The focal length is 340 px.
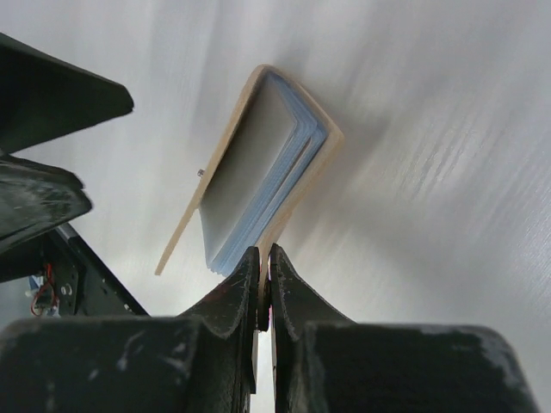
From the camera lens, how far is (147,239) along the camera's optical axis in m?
0.291

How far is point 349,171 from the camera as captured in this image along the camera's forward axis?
17.1cm

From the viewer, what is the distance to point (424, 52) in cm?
14.3

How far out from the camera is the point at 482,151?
13.5 cm

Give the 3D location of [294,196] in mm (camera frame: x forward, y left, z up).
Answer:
(153, -8, 6)

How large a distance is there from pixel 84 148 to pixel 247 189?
260 mm

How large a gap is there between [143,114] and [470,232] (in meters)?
0.243

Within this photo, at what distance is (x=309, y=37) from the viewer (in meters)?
0.174

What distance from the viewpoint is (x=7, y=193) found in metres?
0.098

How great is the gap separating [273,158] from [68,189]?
0.078 meters

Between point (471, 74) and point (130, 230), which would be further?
point (130, 230)

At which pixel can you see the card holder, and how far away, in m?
(259, 172), 0.151 m

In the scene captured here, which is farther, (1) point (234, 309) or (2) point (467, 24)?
(2) point (467, 24)

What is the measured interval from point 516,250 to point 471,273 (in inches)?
0.76

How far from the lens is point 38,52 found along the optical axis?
0.160m

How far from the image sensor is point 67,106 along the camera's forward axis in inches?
6.77

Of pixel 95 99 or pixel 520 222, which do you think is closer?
pixel 520 222

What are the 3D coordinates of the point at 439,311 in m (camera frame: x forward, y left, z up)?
(0.154, -0.076, -0.047)
